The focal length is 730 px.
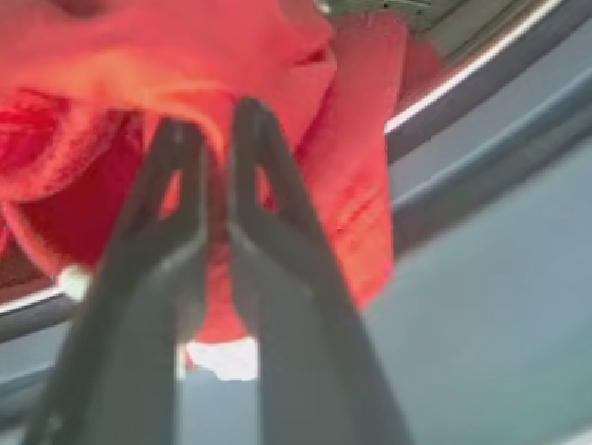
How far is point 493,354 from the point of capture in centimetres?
19.0

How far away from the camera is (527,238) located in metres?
0.188

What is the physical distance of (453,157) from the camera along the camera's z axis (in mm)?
200

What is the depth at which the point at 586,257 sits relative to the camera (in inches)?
7.13

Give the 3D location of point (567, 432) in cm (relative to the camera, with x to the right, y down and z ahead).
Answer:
(6.1, 4.7, 18.2)

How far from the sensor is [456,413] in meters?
0.191

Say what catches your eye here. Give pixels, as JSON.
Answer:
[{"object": "red garment", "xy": [65, 40]}]

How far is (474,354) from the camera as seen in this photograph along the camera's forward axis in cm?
19.1

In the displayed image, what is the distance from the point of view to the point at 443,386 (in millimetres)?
193

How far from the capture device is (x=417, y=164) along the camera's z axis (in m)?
0.205
